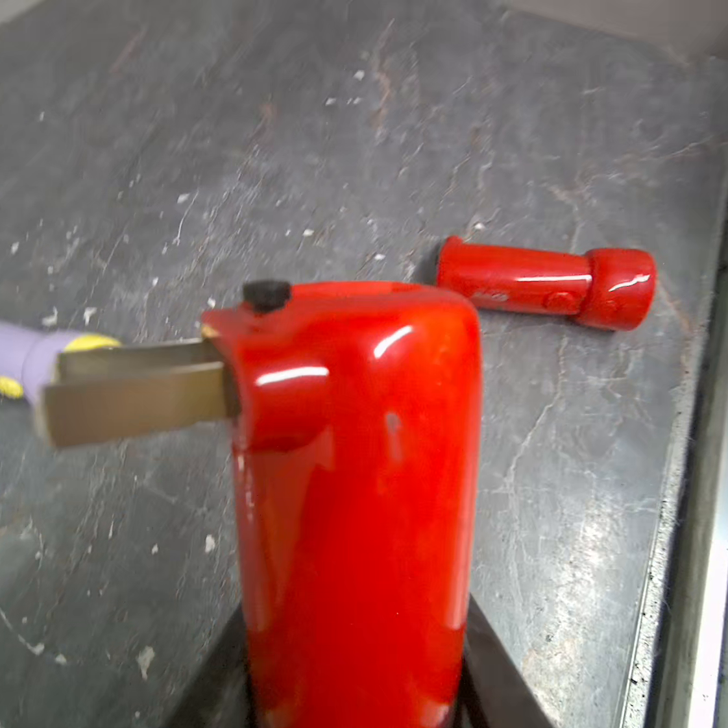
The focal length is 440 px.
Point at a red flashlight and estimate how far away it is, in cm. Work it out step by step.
Location: (597, 287)
Endpoints: (437, 276), (653, 291)
Apparent span = √((653 − 437)² + (291 − 276)²) = 217 px
Physical span ≈ 12.1 cm
Depth = focal length × physical span / apparent span = 440 × 12.1 / 217 = 24.5 cm
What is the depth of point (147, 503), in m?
0.231
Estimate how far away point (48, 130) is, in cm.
38.0
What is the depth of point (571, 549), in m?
0.218
